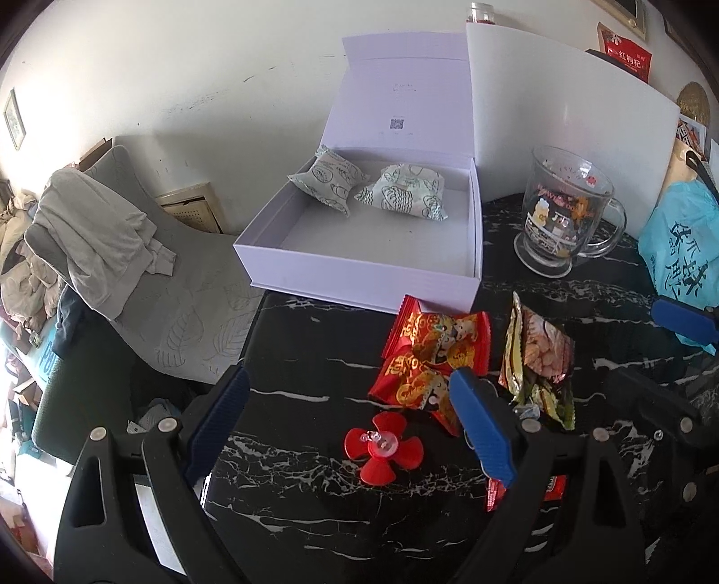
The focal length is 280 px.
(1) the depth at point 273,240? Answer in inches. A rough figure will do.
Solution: Around 12 in.
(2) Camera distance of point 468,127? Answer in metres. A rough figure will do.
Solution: Close to 0.31 m.
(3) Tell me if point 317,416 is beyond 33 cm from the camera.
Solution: nope
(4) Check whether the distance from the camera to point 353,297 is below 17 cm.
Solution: nope
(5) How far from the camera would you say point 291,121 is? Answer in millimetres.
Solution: The camera is 581 mm from point 291,121.
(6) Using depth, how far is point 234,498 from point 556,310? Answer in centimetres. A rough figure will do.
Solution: I get 33 cm.
